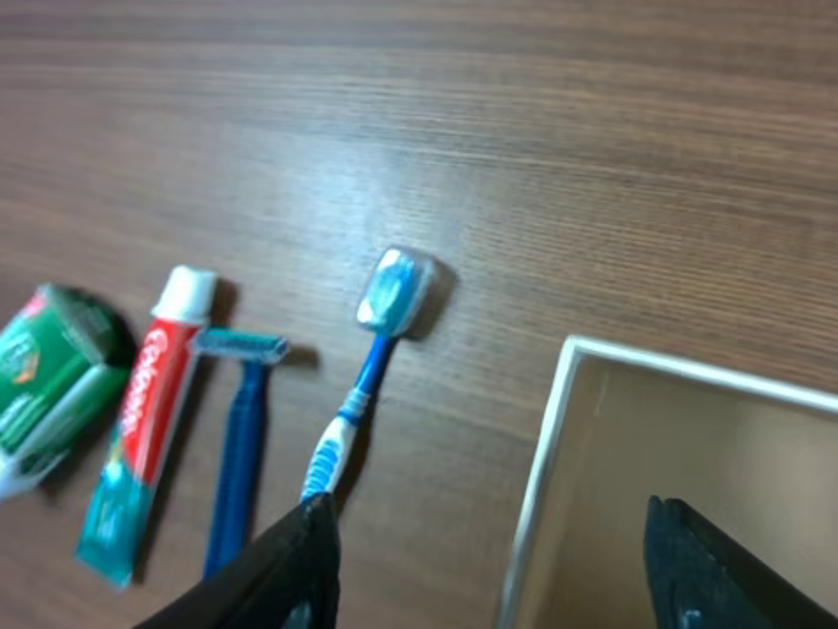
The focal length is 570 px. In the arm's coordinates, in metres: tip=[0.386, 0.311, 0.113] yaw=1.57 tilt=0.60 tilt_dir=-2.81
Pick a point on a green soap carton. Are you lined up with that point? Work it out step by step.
Green soap carton: at (41, 384)
Where the gripper would land if lowered straight down: (580, 447)
Error right in the picture: about -0.232 m
Error up in the picture: about 0.022 m
Picture right, in the arm's axes = (cos(yaw), sin(yaw)) = (cos(1.57), sin(1.57)) = (0.001, 1.000)
Picture up, in the arm's axes = (-sin(yaw), cos(yaw)) = (-1.000, 0.001)
Move = error right * picture right + error up * picture up = -0.232 * (0.001, 1.000) + 0.022 * (-1.000, 0.001) = (-0.022, -0.232) m
Target = tip + move = (0.386, 0.311) + (-0.022, -0.232) = (0.364, 0.079) m
Length of the move = sqrt((-0.022)^2 + (-0.232)^2) = 0.233 m
Lined up (within 0.02 m)? 0.233 >= 0.02, so no
